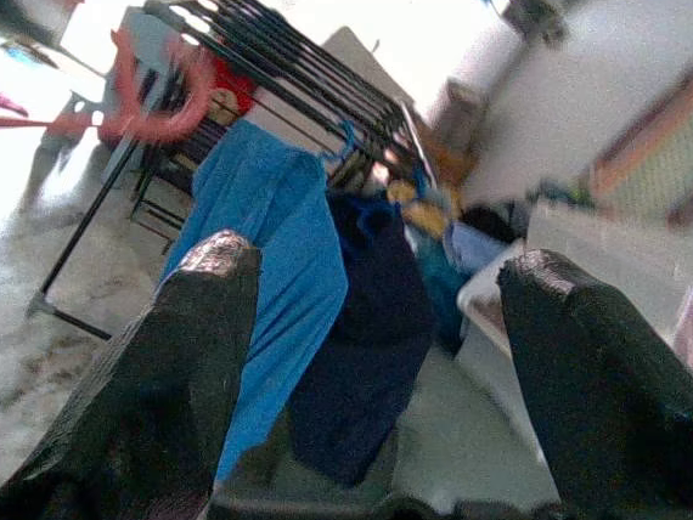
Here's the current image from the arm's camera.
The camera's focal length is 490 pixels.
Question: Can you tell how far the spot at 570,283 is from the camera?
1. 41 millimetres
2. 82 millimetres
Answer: 2

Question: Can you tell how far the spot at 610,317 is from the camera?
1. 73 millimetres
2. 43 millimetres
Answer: 1

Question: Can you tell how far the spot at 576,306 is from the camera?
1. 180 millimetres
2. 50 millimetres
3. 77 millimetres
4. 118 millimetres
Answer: 3

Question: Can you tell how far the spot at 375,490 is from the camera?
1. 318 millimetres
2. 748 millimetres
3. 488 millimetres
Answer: 2

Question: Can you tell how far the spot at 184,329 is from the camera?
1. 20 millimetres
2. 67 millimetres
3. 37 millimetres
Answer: 2

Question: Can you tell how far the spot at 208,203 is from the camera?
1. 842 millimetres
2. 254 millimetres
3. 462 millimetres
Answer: 1

